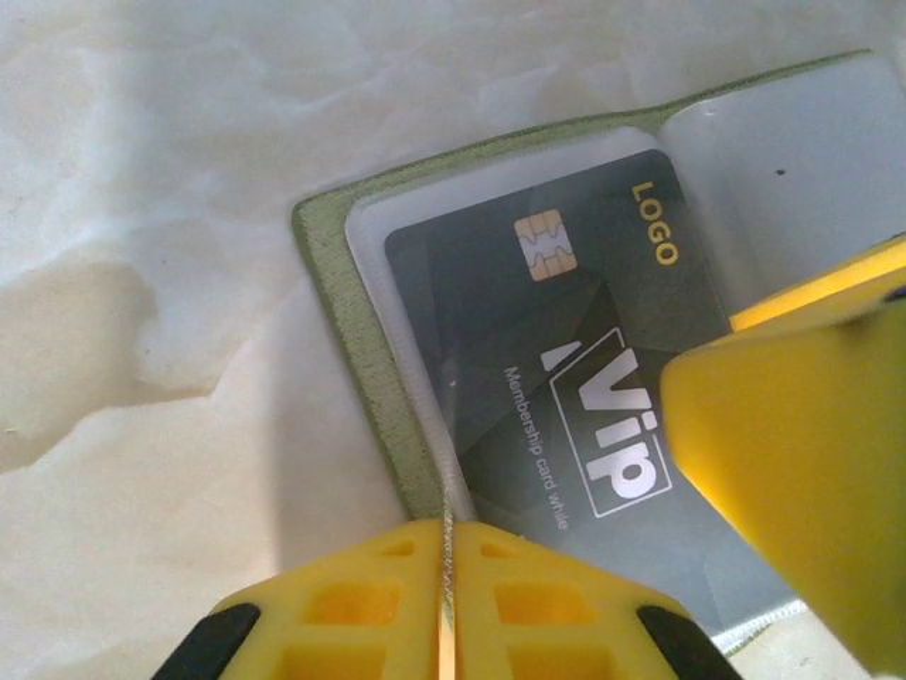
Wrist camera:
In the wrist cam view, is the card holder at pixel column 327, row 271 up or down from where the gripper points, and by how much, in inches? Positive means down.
-1.6
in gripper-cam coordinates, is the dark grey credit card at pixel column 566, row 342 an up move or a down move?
up
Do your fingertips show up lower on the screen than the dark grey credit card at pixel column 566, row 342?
yes
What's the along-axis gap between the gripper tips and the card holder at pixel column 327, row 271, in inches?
0.9
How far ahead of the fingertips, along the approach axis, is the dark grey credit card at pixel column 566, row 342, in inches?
0.8
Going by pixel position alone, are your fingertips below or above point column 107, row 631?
above
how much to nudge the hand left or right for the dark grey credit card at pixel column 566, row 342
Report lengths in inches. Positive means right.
0.8
